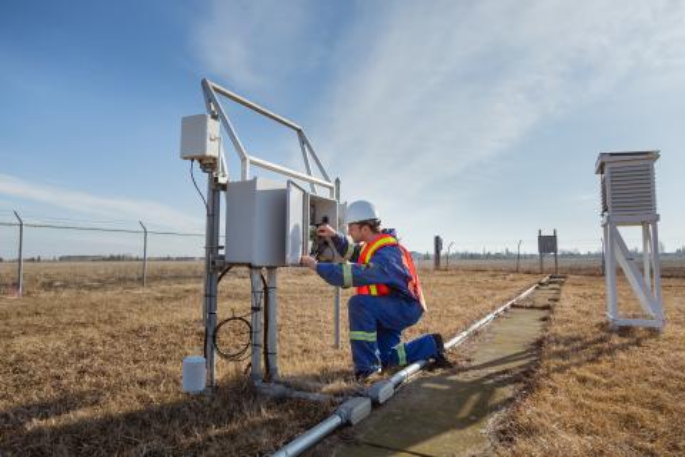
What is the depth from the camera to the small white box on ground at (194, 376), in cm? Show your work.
Edges: (194, 355), (194, 393)
Actual span across the view ~ 29.7 cm
Span in pixels = 393 - 355 = 38 px
Focal length ~ 430 px
Distance from the camera = focal length * actual span / span in pixels = 430 * 29.7 / 38 = 336.1 cm
